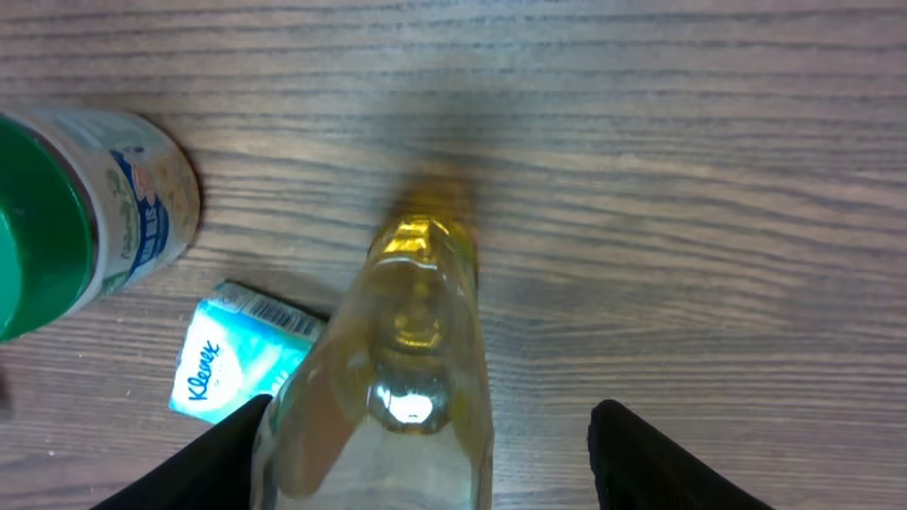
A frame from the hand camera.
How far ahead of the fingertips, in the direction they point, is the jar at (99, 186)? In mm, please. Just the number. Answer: 57
